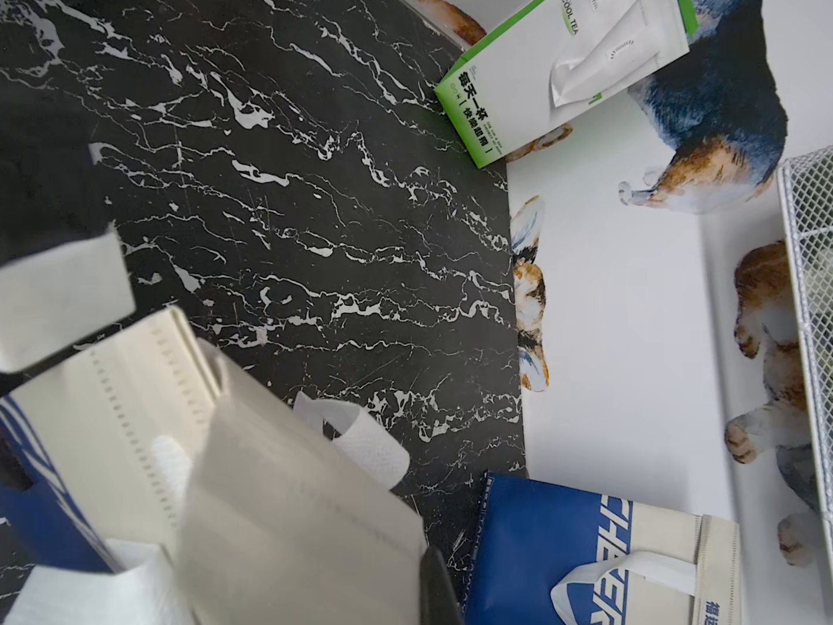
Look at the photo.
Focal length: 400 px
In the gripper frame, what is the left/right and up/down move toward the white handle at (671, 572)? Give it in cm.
23.3 centimeters to the right and 25.7 centimeters down.
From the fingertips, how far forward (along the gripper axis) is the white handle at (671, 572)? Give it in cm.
Approx. 18.2 centimeters.
